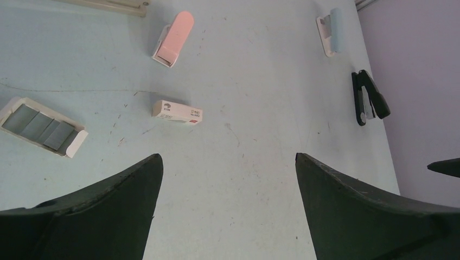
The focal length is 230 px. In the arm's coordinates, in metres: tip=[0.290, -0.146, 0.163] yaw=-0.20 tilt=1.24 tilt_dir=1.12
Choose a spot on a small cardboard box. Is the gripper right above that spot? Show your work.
Small cardboard box: pixel (171, 111)
Spot straight below the gripper: (151, 176)
Offset right in the picture ~ 0.008 m
Offset up in the picture ~ 0.073 m
Picture right, in the arm's axes = (cos(yaw), sin(yaw)) = (cos(-0.20), sin(-0.20)) = (0.980, -0.199)
Picture up, in the arm's axes = (-sin(yaw), cos(yaw)) = (0.199, 0.980)
Move = offset right * picture right + offset up * picture up = 0.008 * (0.980, -0.199) + 0.073 * (0.199, 0.980) = (0.022, 0.070) m
Target = tip + move = (0.290, -0.146) + (0.022, 0.070) = (0.312, -0.076) m
Distance to move = sqrt(0.022**2 + 0.070**2) = 0.073 m
Lined up (within 0.02 m)? 0.073 >= 0.02, so no
